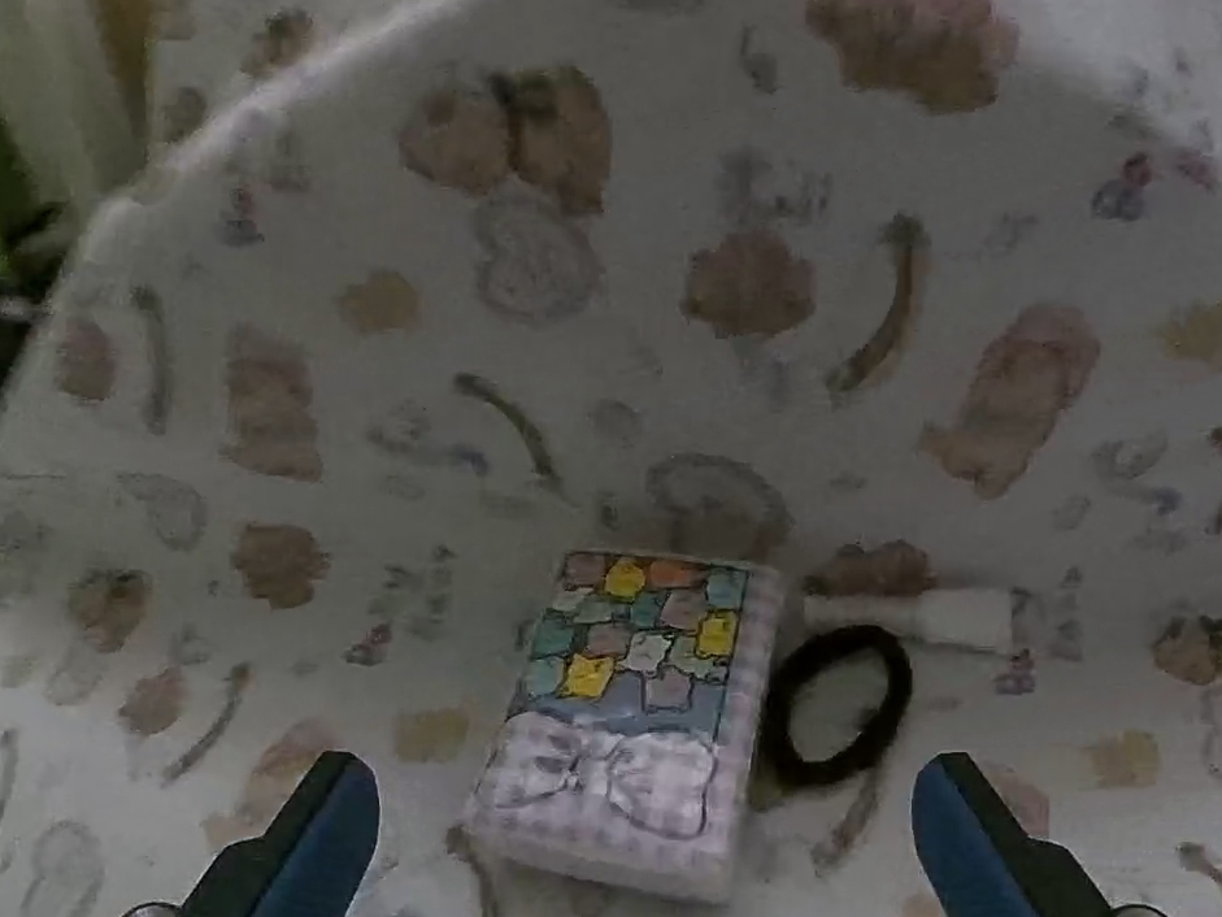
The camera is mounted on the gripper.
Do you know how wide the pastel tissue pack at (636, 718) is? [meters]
about 0.049 m
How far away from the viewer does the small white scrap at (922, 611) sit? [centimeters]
about 18.6 cm
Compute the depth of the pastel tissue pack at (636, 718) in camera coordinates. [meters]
about 0.151 m
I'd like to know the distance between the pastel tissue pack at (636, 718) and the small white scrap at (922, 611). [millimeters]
about 79 mm
